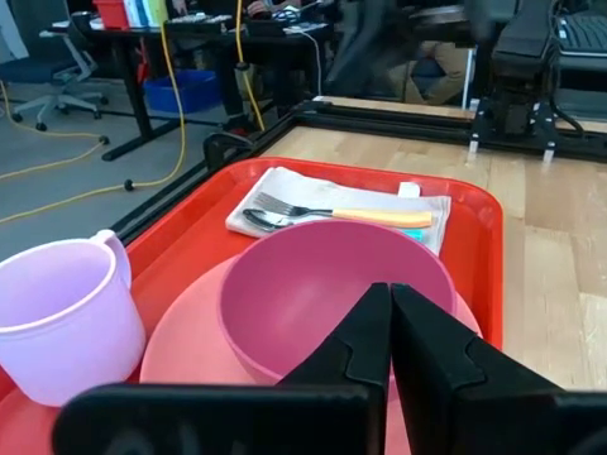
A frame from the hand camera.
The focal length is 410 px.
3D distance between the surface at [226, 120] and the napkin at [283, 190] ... 287.3 centimetres
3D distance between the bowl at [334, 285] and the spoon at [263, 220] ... 16.3 centimetres
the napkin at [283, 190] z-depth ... 51.1 centimetres
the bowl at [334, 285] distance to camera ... 31.8 centimetres
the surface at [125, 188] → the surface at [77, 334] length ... 243.8 centimetres
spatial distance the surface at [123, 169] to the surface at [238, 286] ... 274.9 centimetres
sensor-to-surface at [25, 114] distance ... 372.1 centimetres
